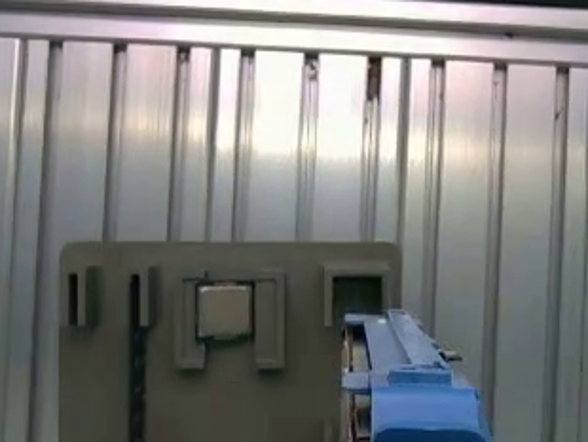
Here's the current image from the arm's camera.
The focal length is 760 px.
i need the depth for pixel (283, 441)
46.2 cm
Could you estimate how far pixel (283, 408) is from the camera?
46.2 cm
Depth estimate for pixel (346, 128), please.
47.3 cm
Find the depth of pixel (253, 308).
46.0 cm
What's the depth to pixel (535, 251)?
46.6 cm
